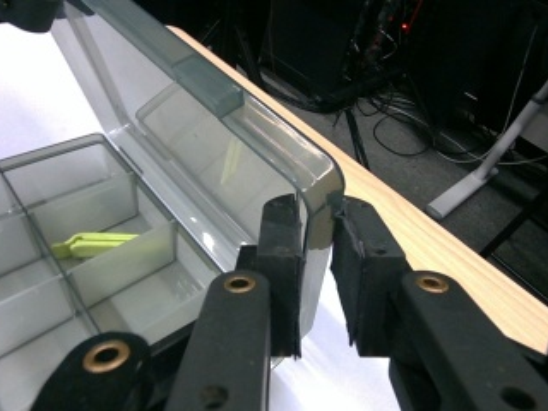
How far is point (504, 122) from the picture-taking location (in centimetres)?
161.2

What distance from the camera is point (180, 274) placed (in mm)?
245

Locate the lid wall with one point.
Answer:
(319, 201)

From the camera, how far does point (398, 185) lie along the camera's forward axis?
1.419 metres

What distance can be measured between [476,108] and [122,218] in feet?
6.067

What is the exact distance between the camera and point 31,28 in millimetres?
191

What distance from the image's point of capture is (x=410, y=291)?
67mm

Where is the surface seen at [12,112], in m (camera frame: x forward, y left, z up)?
(0.322, 0.224, 0.080)

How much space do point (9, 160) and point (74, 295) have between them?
0.329 feet

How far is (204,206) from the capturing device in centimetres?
23.1

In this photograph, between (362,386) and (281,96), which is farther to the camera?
(281,96)

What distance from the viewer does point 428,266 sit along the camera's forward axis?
0.322m

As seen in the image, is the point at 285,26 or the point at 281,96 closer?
the point at 285,26

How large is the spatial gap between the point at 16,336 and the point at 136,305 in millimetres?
59

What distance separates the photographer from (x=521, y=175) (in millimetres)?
1619

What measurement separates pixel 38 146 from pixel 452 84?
1591mm

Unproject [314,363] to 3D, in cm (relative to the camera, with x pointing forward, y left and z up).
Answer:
(22.1, -2.4, -9.5)

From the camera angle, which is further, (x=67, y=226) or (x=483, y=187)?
(x=483, y=187)
